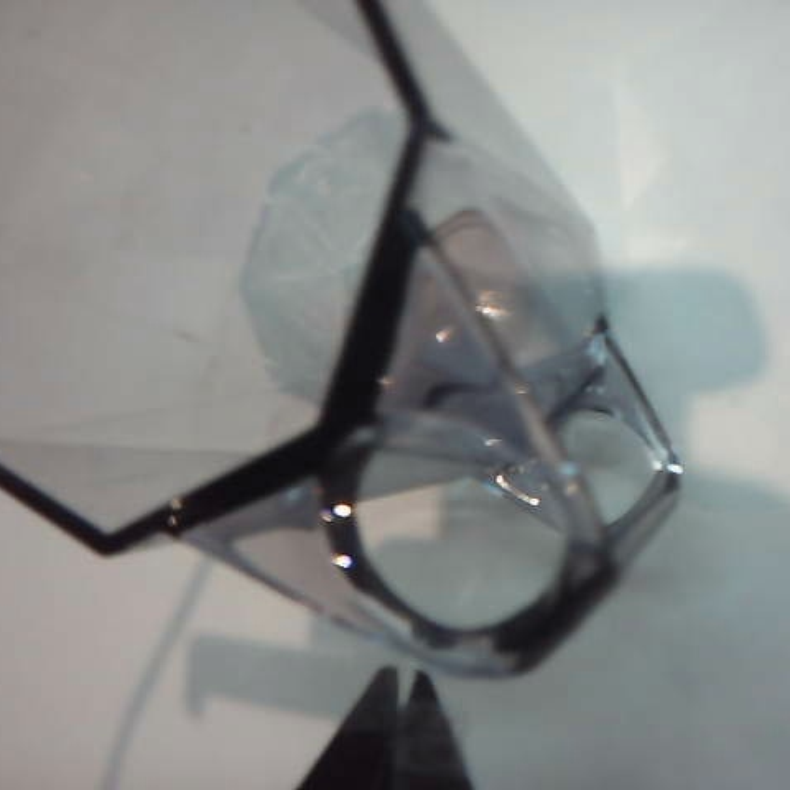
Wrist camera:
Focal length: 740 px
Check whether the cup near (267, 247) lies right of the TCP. no
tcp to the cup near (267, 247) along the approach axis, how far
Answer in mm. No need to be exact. 141 mm
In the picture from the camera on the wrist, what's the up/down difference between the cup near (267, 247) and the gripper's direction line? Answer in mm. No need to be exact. up 13 mm
